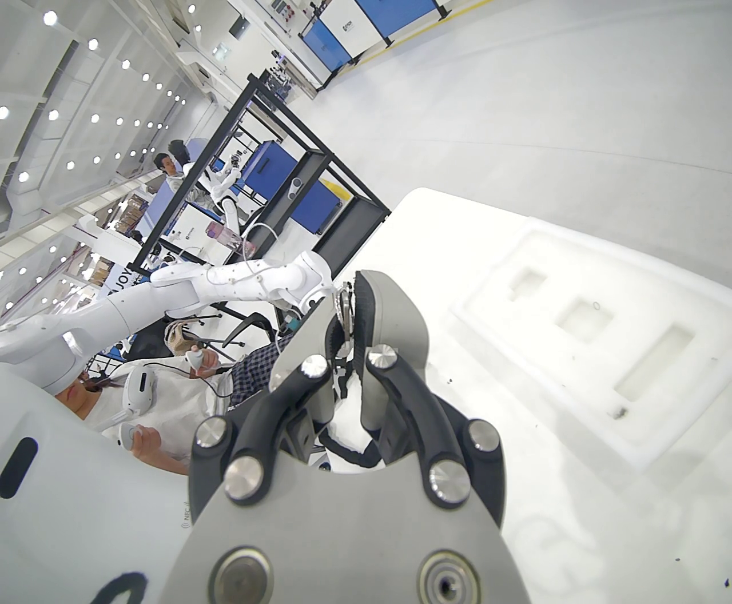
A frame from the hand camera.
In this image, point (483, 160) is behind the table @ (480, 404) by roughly 113.8 cm.
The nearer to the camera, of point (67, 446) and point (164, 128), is point (67, 446).
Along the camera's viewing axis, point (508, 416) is 36.9 cm out.
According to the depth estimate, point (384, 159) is 239.7 cm from the camera.
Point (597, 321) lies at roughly 32.8 cm from the camera.
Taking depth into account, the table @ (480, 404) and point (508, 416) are 4.2 cm apart.
